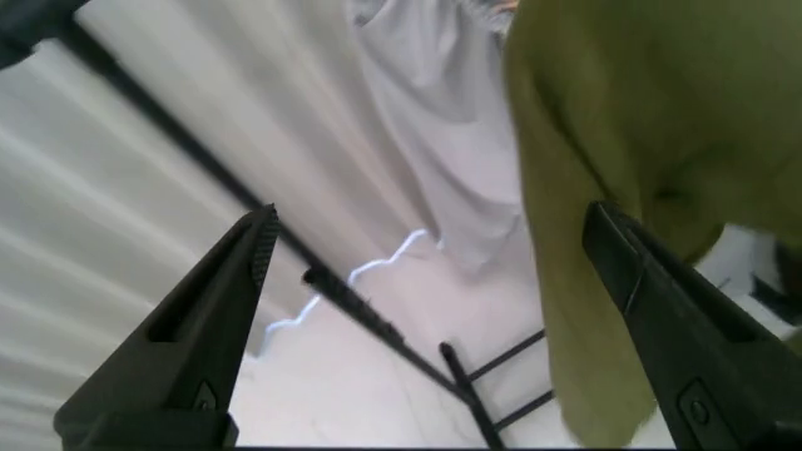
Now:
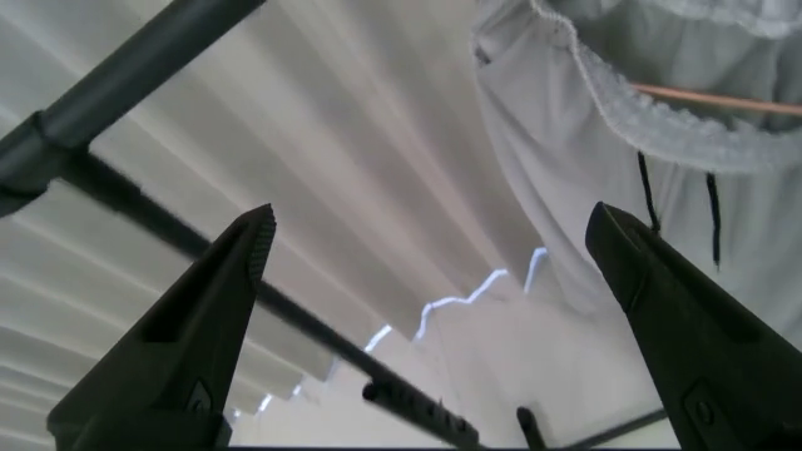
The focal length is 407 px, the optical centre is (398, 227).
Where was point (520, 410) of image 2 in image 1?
[442, 345]
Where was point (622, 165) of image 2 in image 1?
[484, 68]
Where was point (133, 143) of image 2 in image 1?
[49, 100]
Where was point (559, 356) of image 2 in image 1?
[471, 296]
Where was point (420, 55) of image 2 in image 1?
[334, 24]
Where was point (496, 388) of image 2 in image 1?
[420, 332]
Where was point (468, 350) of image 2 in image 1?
[393, 304]
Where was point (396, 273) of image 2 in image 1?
[322, 238]
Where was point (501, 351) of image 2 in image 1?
[423, 300]
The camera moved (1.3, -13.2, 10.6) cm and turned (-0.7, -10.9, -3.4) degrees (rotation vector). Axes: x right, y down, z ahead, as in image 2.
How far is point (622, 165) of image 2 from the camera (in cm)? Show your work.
In image 1: (484, 68)
Lens distortion: small
With the camera's turn undone = (484, 68) rotated by (0.7, 10.9, 3.4) degrees = (580, 60)
Disparity in y = 60 − 165 = -105 px
Pixels from centre = 60 − 227 = -167 px
Depth = (focal length × move down − pixels from centre × move ahead) / disparity = (407 × (-13.2) − (-167) × 10.6) / (-105) = (-5372.4 − (-1770.2)) / (-105) = -3602.2 / (-105) = 34.3 cm
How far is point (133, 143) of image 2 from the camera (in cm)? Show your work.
In image 1: (49, 100)
Lens distortion: too large to triangulate
Depth by eye ≈ 79.9 cm
